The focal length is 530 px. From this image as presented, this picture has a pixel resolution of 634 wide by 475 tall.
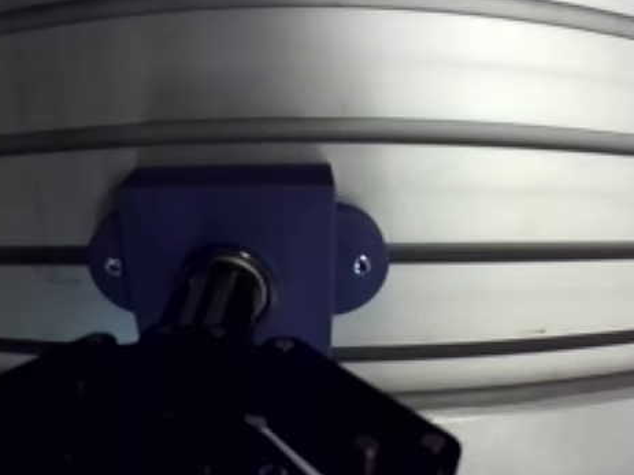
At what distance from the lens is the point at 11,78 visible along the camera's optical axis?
0.567ft

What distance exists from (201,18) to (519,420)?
232 mm

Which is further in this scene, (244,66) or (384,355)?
(384,355)

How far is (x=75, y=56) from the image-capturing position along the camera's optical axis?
0.563 feet

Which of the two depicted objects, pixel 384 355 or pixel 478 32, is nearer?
pixel 478 32

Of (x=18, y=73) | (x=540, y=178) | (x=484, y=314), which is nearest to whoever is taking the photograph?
(x=18, y=73)

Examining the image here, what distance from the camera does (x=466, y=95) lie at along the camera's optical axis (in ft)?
0.603

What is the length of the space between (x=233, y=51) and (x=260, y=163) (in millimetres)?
43

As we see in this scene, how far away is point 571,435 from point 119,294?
0.784ft

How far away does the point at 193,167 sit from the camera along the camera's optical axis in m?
0.189

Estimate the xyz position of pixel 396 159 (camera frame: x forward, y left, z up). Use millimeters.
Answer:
(194, -30, 29)

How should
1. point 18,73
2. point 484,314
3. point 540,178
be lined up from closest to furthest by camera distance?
point 18,73 < point 540,178 < point 484,314

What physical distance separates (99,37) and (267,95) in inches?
2.62

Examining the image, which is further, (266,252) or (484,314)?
(484,314)

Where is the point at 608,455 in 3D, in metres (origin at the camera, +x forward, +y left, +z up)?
(0.258, -0.174, -0.129)

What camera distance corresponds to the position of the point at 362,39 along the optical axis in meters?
0.175

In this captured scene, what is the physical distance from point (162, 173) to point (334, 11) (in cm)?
8.4

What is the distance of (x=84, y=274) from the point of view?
20.9cm

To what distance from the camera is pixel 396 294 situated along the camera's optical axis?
21.8cm

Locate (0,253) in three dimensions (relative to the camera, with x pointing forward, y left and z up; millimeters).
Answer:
(208, 144, -7)

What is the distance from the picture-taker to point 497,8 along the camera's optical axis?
176 mm

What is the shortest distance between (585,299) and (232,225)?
0.166 meters

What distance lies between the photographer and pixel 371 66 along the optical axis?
179 mm
